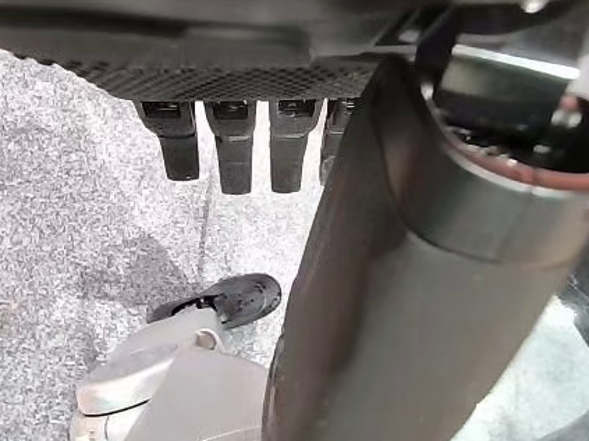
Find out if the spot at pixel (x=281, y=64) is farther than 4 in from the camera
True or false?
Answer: false
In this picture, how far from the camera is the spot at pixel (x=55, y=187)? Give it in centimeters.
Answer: approximately 55.0 cm
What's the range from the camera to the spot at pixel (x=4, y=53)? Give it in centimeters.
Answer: approximately 56.1 cm
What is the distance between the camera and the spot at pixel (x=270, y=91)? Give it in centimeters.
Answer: approximately 9.0 cm
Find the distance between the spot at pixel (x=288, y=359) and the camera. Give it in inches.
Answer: approximately 3.2 in
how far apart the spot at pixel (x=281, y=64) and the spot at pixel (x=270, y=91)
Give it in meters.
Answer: approximately 0.030 m
